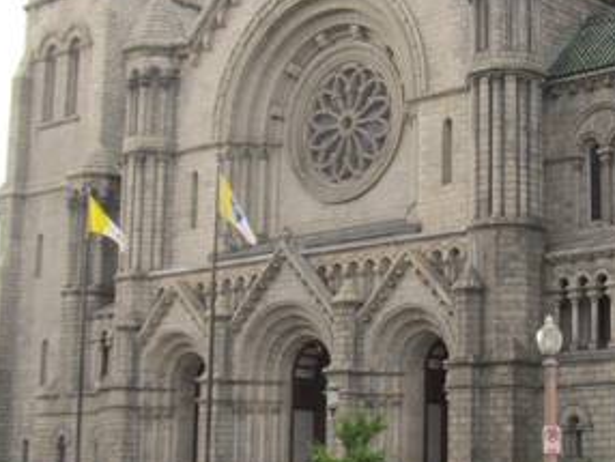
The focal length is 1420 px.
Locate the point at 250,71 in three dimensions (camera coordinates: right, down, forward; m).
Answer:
(-2.07, -5.82, 52.05)

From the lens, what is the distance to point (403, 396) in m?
44.0

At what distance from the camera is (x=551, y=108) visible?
42900 millimetres

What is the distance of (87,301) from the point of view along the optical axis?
2186 inches

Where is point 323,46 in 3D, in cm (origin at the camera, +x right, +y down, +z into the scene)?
(59, -669, 5123)

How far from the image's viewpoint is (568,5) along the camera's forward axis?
148 ft

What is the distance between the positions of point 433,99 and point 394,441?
10.9 metres

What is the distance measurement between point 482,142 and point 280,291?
9.21m

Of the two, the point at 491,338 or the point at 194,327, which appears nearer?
the point at 491,338

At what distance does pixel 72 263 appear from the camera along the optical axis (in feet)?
186

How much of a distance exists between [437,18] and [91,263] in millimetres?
18763

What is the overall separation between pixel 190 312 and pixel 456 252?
11532 millimetres

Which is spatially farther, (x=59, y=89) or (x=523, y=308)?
(x=59, y=89)

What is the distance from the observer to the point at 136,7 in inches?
2456

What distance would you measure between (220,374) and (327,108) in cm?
1031

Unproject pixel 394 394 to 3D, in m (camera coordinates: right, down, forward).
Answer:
(2.70, 5.07, 43.94)

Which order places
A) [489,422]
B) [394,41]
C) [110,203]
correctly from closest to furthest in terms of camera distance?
[489,422] → [394,41] → [110,203]

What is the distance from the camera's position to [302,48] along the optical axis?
170 ft

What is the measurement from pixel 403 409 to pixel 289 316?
555 centimetres

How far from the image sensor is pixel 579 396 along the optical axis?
39.5 meters

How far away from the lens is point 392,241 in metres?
44.3

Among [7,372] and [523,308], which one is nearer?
[523,308]

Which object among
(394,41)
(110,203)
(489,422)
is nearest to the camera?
(489,422)
